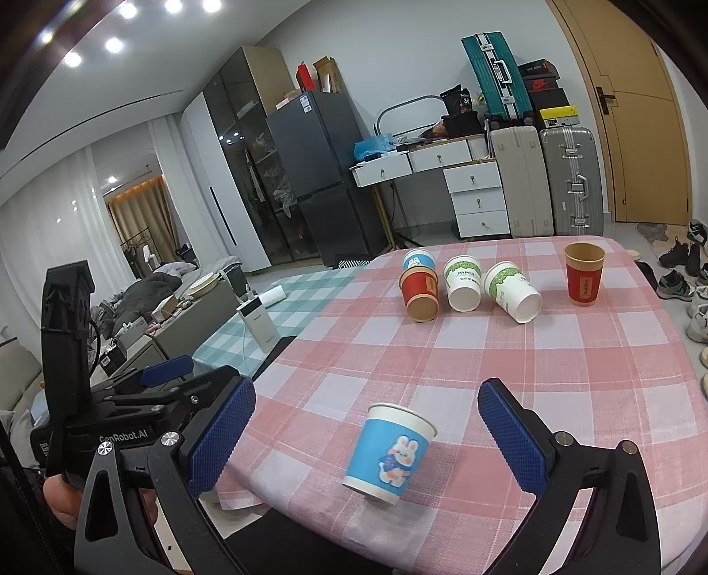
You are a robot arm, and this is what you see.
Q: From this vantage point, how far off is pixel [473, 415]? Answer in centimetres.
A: Approx. 27.2 cm
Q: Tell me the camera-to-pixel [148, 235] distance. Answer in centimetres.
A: Approx. 336.5 cm
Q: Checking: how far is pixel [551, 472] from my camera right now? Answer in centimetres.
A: Approx. 5.5 cm
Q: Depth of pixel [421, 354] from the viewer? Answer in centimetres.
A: Approx. 39.4 cm
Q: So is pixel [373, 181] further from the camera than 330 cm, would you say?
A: No
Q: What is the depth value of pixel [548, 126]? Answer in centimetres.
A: Approx. 109.3 cm
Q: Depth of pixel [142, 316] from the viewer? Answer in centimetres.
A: Approx. 101.0 cm
